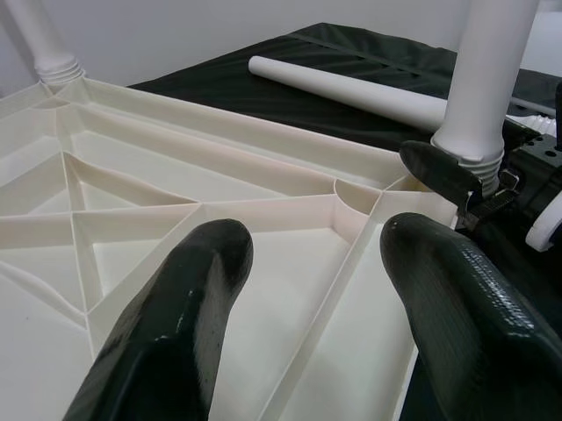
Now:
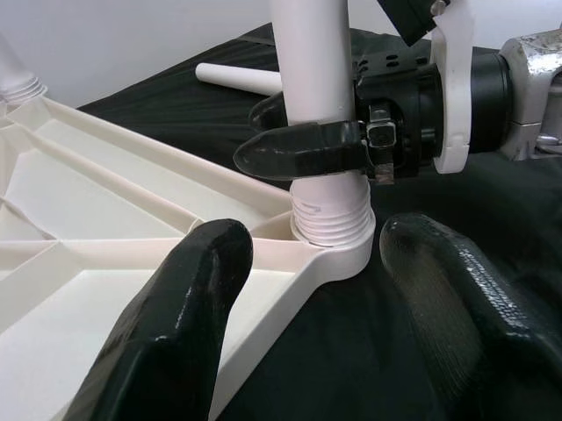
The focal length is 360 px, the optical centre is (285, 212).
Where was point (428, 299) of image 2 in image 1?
on the gripper
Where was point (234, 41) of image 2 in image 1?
[283, 38]
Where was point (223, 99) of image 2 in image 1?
[276, 94]
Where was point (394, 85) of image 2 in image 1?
moved
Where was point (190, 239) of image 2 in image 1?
on the gripper
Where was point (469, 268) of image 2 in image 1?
on the gripper
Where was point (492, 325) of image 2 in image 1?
on the gripper
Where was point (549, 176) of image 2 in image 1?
out of view
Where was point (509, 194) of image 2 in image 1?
out of view
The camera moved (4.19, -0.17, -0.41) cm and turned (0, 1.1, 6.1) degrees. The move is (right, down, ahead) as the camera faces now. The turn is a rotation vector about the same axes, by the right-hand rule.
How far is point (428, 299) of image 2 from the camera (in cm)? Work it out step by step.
Match in image 1: it moves with the camera, so can't triangulate
Depth by eye ≈ 7.7 cm
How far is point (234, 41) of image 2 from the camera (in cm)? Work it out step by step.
Match in image 1: (283, 38)
Lens distortion: small
Corrected for the turn = (283, 38) rotated by (0, -1.1, -6.1) degrees = (258, 39)
Disparity in x = 258 − 234 = 24 px
Pixels from centre = 258 − 285 = -27 px
Depth = (focal length × move right − pixels from centre × move ahead) / disparity = (360 × 4.19 − (-27) × (-0.41)) / 24 = (1508.4 − 11.07) / 24 = 1497.33 / 24 = 62.4 cm
